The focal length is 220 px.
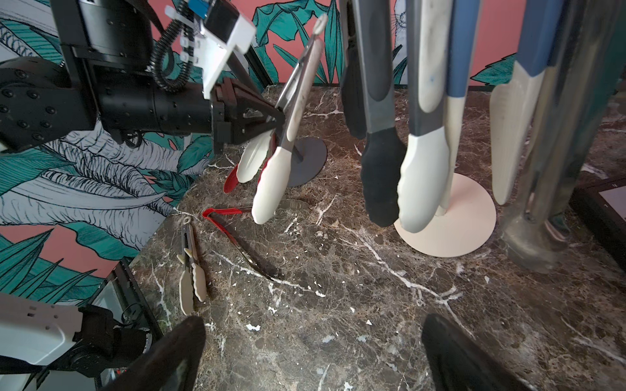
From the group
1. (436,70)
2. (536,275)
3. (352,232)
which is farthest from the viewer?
(352,232)

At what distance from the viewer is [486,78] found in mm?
438

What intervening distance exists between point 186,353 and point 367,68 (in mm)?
150

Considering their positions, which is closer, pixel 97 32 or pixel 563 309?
pixel 97 32

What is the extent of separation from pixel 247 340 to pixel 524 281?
1.351 ft

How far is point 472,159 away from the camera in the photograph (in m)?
0.367

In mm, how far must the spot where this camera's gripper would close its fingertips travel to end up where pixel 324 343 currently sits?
279

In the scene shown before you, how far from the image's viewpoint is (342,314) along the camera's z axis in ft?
1.110

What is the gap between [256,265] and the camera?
1.461 feet

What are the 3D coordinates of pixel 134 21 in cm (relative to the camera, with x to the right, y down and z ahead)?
(-16.5, -15.7, 20.5)

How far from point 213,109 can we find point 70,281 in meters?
0.705

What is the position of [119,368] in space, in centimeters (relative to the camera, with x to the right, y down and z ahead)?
(-36.1, 29.5, 41.3)

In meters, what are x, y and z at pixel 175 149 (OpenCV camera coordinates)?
(-0.418, -0.151, 0.682)

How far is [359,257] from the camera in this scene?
0.368 meters

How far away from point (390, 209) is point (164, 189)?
737mm

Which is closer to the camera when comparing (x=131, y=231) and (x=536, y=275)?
(x=536, y=275)

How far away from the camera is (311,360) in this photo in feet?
1.070

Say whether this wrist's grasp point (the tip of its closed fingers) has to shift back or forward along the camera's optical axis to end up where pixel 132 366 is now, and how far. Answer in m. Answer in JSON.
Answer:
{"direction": "back", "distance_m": 0.027}

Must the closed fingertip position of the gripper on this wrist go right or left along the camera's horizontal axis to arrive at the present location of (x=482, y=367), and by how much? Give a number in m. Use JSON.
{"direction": "right", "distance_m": 0.050}

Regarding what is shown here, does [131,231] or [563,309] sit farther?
[131,231]

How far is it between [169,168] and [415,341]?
29.52 inches

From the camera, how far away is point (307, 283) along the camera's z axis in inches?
15.13

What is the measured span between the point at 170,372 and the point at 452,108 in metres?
0.167

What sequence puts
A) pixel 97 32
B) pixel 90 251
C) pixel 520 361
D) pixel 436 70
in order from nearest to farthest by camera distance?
pixel 436 70 < pixel 97 32 < pixel 520 361 < pixel 90 251

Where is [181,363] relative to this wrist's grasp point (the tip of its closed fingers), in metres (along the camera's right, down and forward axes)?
(-0.048, 0.005, -0.015)

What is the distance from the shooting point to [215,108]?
243 mm

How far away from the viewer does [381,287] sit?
33.3 cm
